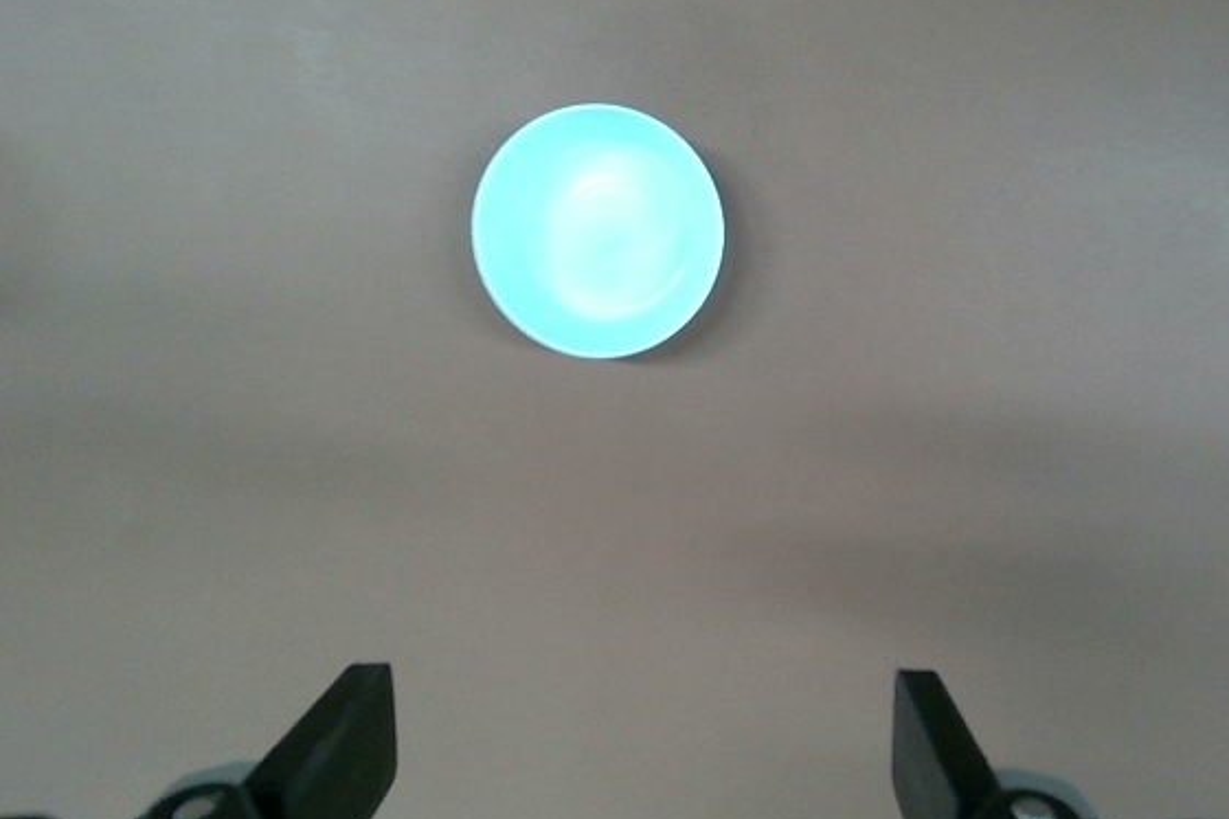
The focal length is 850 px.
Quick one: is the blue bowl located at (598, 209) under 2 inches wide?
no
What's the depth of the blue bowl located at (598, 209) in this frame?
0.437 meters
